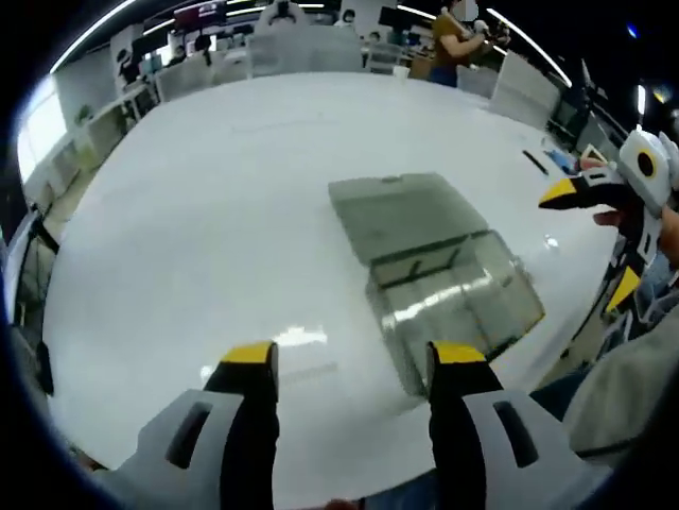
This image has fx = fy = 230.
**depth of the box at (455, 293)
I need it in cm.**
I'd estimate 22.0 cm.

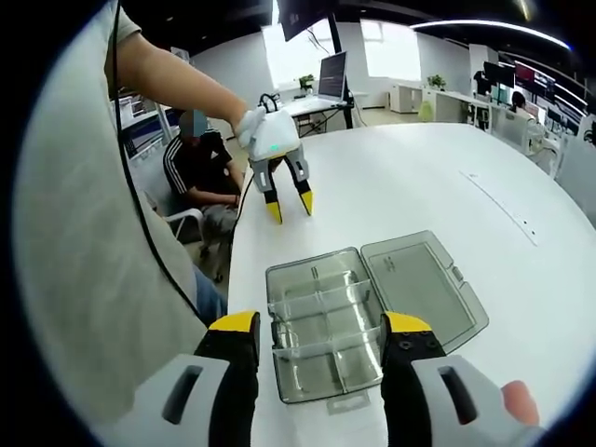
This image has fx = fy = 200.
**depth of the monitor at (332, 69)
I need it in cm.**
I'd estimate 70.6 cm.

